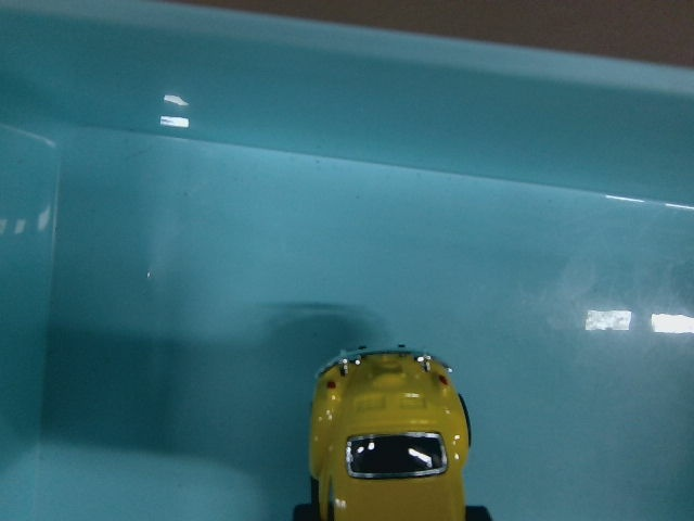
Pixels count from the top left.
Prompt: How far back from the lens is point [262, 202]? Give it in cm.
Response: 18.2 cm

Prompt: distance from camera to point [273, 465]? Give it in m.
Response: 0.189 m

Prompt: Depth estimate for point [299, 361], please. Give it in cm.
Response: 18.6 cm

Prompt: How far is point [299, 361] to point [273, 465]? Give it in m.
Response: 0.041 m

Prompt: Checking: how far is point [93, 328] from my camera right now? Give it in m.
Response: 0.188 m

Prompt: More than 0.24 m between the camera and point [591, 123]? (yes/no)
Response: no

